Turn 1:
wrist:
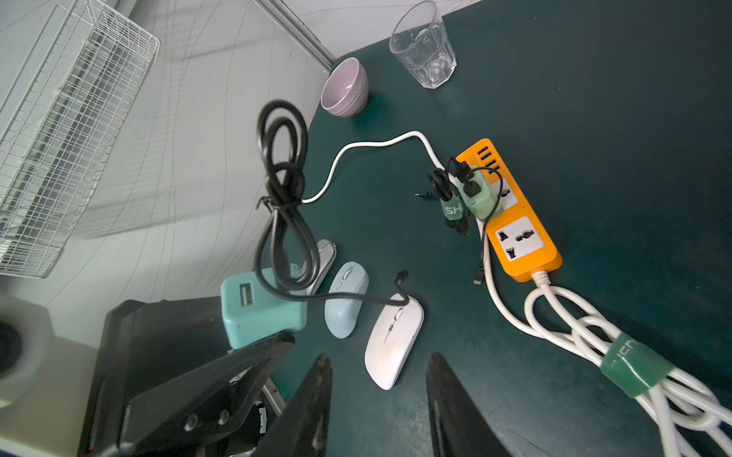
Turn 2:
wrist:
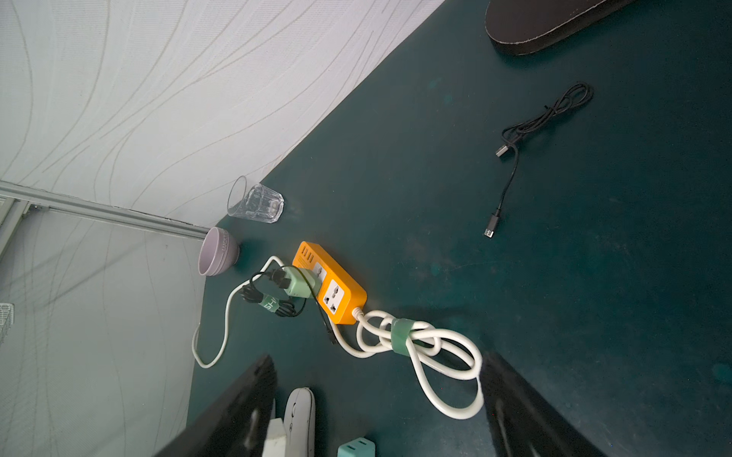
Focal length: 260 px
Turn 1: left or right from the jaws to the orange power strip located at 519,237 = Right
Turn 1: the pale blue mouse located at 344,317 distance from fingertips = 12.0 inches
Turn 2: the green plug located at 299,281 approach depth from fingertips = 8.6 inches
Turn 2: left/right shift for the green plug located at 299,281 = 4.1 inches left
